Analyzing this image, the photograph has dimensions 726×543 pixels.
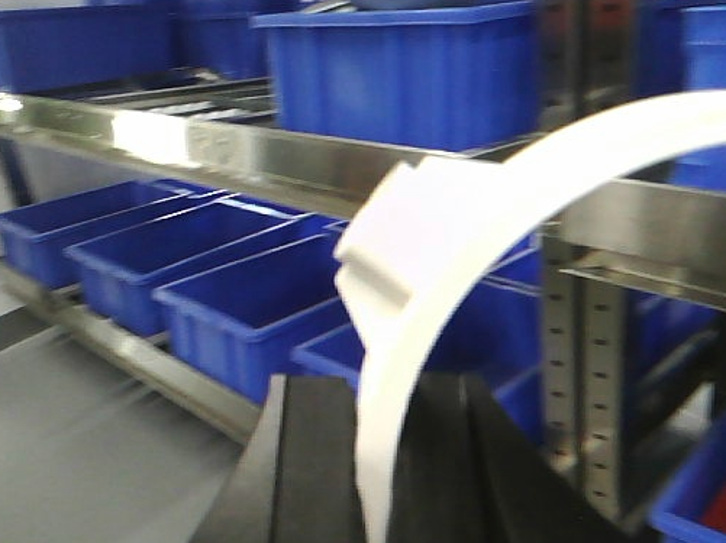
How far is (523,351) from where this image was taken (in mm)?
1448

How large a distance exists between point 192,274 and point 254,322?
18.1cm

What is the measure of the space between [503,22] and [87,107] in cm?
81.9

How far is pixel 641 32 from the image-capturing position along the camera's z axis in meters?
0.74

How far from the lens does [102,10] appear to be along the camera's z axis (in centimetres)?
164.7

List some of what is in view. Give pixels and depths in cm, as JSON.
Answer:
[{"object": "wider fitting", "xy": [389, 235], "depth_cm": 10.5}, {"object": "white curved pipe", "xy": [490, 199], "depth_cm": 9.5}]

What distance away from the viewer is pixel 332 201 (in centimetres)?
92.8

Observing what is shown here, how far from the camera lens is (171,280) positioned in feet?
5.36

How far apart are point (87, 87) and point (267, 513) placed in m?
1.77

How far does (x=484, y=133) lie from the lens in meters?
0.83

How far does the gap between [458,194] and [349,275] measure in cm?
2.5

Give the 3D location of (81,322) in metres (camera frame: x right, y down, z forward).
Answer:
(-0.702, 0.126, 1.826)

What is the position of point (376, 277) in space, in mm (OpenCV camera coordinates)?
(2, 1, 108)

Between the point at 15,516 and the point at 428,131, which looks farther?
the point at 15,516

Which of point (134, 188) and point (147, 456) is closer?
point (147, 456)

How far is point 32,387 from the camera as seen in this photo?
2.32m

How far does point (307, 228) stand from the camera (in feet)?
6.24

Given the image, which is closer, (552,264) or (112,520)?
(552,264)
